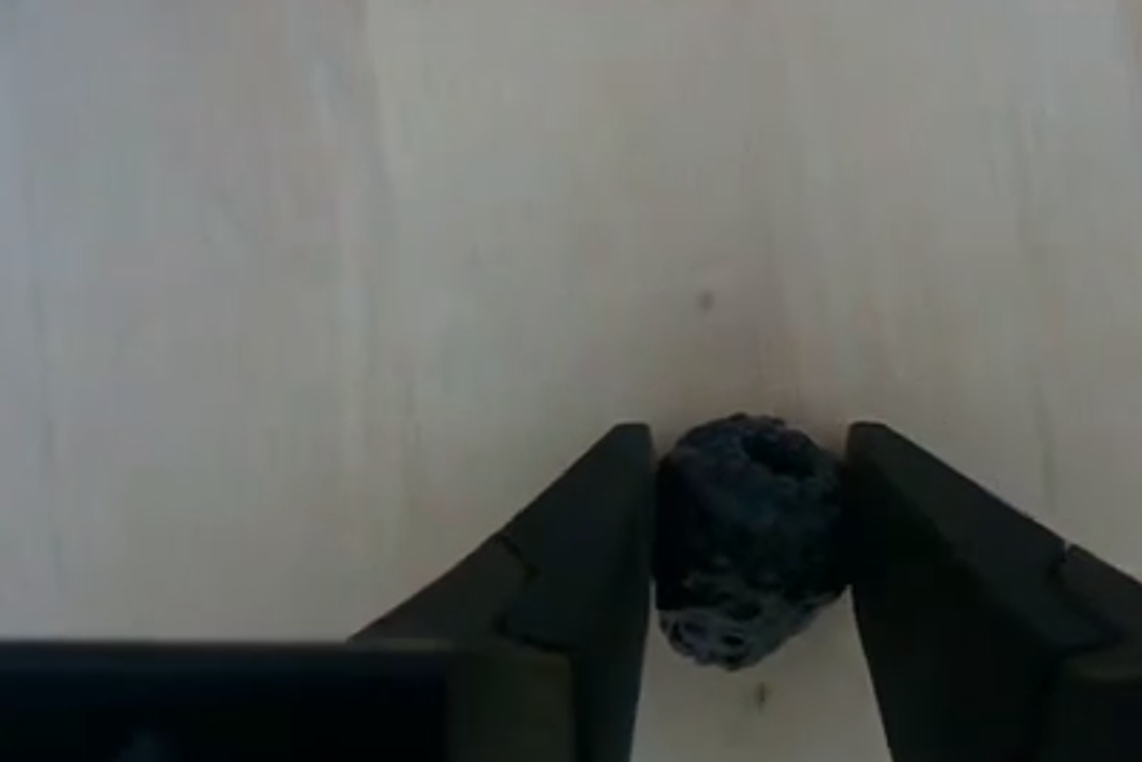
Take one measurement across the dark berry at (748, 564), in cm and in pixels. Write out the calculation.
Real size ≈ 2.7 cm
Opposite edges: (740, 413), (754, 662)
Size in the image = √((754 - 740)² + (662 - 413)²) = 249 px
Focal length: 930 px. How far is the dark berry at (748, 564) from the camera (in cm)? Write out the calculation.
Distance from the camera = focal length · real size / size in the image = 930 · 2.7 / 249 = 10.1 cm
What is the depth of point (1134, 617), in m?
0.06
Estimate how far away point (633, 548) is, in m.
0.08
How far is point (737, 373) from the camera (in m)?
0.11
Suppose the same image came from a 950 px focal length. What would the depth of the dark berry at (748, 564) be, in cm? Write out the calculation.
Distance from the camera = focal length · real size / size in the image = 950 · 2.7 / 249 = 10.3 cm
